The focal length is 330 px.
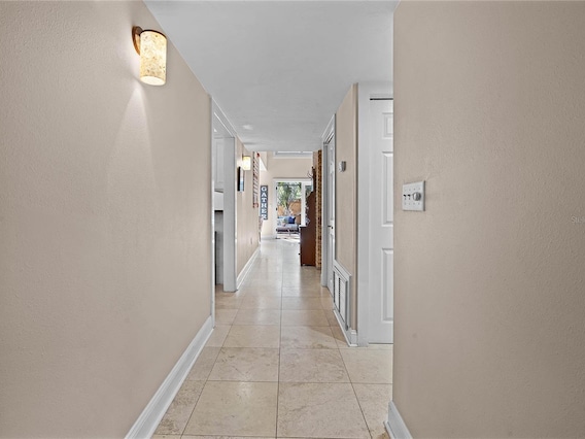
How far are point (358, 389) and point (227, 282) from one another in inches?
101

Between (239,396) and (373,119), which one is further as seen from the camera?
(373,119)

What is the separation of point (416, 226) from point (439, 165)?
30 centimetres

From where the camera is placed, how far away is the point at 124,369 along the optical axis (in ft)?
4.46

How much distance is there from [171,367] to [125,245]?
0.94 meters

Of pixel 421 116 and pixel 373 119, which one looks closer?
pixel 421 116

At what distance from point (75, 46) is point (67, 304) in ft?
2.70

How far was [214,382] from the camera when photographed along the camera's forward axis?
205 cm

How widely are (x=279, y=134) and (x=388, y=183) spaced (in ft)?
7.25

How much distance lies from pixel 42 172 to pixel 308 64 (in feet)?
6.00

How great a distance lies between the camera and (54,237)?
0.95 m

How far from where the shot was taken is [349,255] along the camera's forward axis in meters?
2.88

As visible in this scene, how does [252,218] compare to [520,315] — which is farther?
[252,218]

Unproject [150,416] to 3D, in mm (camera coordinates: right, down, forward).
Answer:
(-690, 958, 1586)

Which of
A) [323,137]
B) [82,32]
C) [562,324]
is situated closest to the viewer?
[562,324]

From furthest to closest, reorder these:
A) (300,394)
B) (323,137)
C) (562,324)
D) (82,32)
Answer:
1. (323,137)
2. (300,394)
3. (82,32)
4. (562,324)

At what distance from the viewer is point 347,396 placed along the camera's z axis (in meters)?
1.96

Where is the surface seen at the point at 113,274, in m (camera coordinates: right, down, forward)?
(-0.71, 0.22, 1.28)

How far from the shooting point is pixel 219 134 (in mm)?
4336

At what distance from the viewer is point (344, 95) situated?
2896 mm

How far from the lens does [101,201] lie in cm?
119

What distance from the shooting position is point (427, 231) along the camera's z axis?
1.26 meters

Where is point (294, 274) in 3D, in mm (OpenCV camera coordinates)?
(17, 910, 5499)
